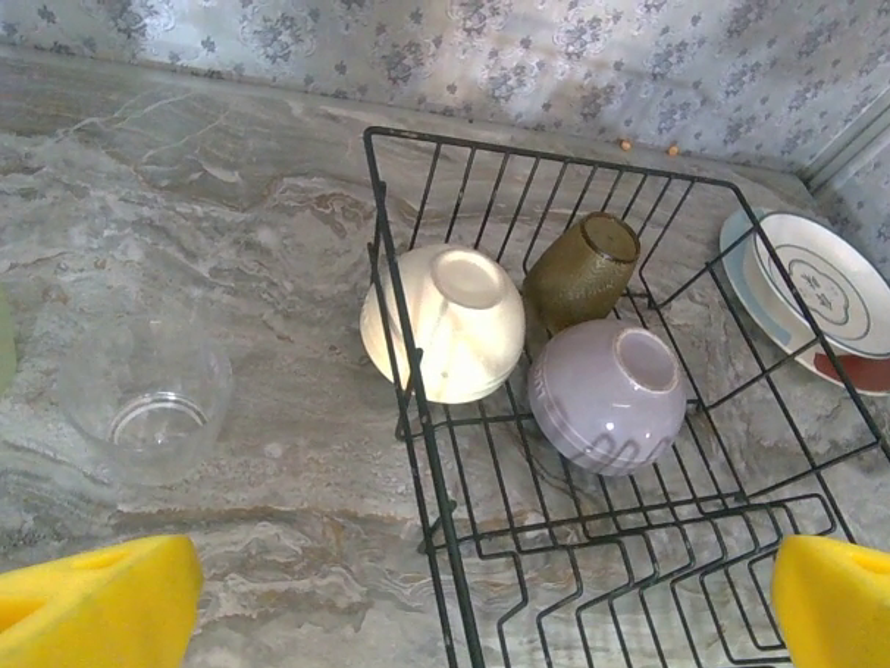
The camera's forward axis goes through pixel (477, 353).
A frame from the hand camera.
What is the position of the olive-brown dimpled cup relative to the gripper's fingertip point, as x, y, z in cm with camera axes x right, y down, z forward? [7.2, -8.9, 32.4]
